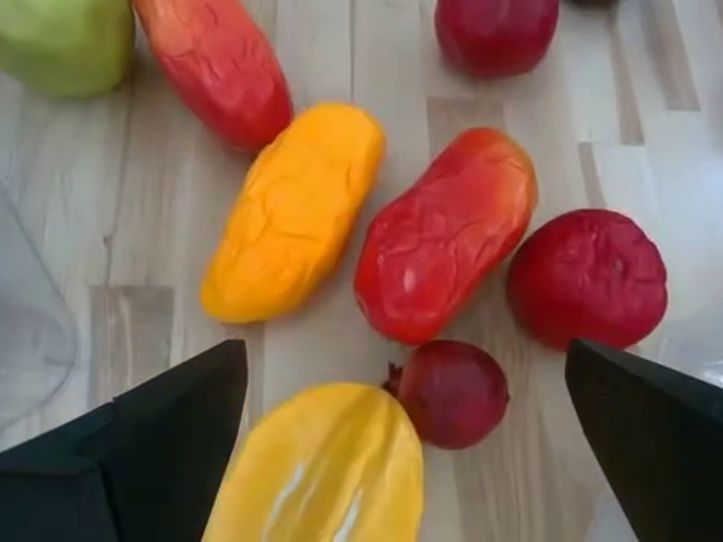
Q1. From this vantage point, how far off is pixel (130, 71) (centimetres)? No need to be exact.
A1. Its depth is about 28 centimetres.

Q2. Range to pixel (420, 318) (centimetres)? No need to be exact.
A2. Maybe 21 centimetres.

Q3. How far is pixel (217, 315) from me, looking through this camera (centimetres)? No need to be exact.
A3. It's 22 centimetres away.

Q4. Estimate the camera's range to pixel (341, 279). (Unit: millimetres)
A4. It's about 253 millimetres away.

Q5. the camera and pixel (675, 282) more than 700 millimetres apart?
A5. nope

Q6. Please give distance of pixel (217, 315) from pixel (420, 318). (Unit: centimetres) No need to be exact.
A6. That's roughly 9 centimetres.

